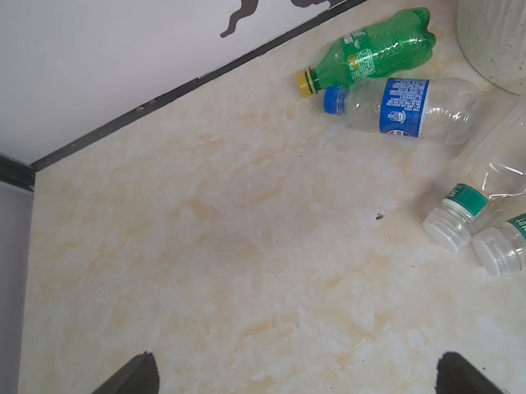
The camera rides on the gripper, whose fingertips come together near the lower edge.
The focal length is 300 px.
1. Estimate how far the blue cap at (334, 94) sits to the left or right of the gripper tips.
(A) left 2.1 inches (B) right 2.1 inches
(B) right 2.1 inches
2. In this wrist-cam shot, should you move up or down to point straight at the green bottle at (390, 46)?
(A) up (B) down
(A) up
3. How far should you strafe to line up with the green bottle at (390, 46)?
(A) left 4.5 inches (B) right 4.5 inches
(B) right 4.5 inches
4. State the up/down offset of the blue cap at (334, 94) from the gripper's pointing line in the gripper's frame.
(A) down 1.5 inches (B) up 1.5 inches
(B) up 1.5 inches
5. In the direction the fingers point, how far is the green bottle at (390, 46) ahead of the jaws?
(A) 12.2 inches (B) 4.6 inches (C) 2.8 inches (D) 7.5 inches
(A) 12.2 inches
